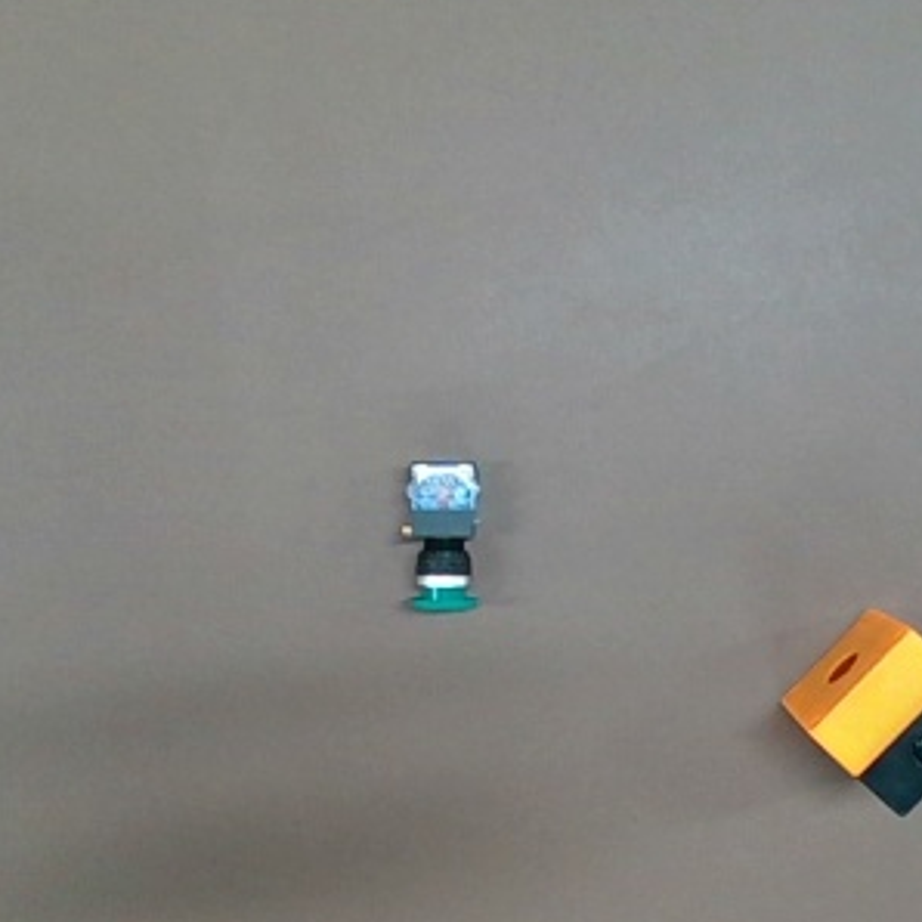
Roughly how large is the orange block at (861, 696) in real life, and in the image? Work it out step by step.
Physical size ≈ 7.2 cm
Edge pixels: (818, 743), (919, 634)
Size in pixels = sqrt((919 - 818)^2 + (743 - 634)^2) = 149 px
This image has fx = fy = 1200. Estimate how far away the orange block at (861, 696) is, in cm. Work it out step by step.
Depth = focal length * physical size / size in pixels = 1200 * 7.2 / 149 = 58.0 cm
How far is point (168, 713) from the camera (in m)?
0.666
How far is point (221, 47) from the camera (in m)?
0.613
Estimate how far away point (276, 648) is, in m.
0.660
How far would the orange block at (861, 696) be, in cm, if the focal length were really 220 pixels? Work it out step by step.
Depth = focal length * physical size / size in pixels = 220 * 7.2 / 149 = 10.6 cm
